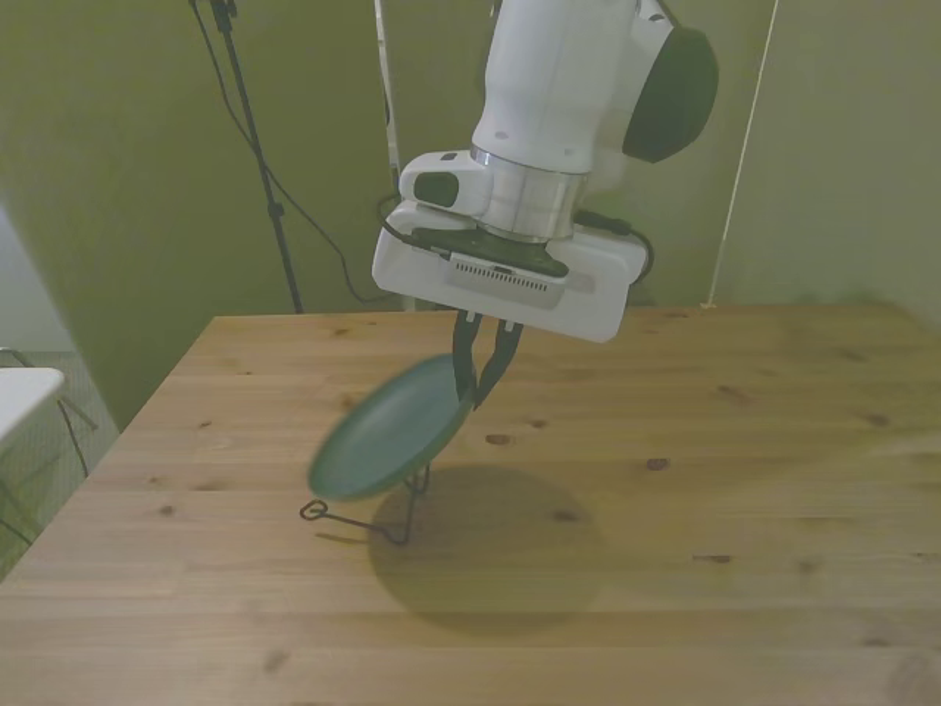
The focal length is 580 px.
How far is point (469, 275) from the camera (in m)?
0.445
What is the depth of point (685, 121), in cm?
42.9
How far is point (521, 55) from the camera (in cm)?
35.2
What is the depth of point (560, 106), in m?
0.359
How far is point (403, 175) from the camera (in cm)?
40.4
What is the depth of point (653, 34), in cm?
42.0
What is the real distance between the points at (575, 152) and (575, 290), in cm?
10.4
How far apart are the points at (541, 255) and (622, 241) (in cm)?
6.1
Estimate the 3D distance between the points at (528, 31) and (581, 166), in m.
0.095
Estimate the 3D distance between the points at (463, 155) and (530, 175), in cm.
6.5
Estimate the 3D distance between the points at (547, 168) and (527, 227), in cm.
4.1
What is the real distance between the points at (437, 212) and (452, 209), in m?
0.011
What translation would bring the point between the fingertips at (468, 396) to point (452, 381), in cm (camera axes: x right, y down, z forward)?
-1.4, -1.4, -1.8
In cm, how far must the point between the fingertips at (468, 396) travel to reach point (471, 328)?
7.4
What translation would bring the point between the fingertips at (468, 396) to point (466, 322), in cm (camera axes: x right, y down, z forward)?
-0.1, -6.4, -4.6
